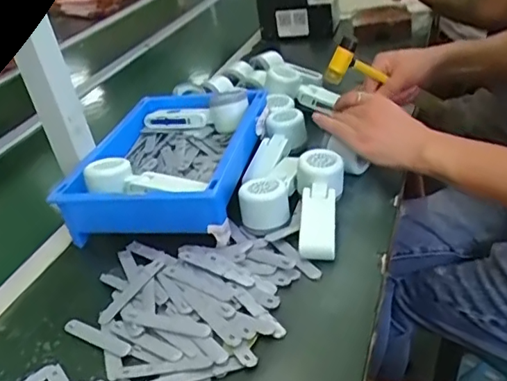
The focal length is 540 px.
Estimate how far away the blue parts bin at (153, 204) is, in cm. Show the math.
Endpoints: (73, 241), (264, 93)
Physical size ≈ 33.7 cm
Apparent size = √((264 − 73)² + (241 − 93)²) = 242 px
Distance = focal length × physical size ÷ apparent size = 540 × 33.7 ÷ 242 = 75.2 cm
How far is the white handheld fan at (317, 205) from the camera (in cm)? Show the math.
Endpoints: (320, 148), (320, 259)
Physical size ≈ 13.4 cm
Apparent size = 259 − 148 = 111 px
Distance = focal length × physical size ÷ apparent size = 540 × 13.4 ÷ 111 = 65.2 cm
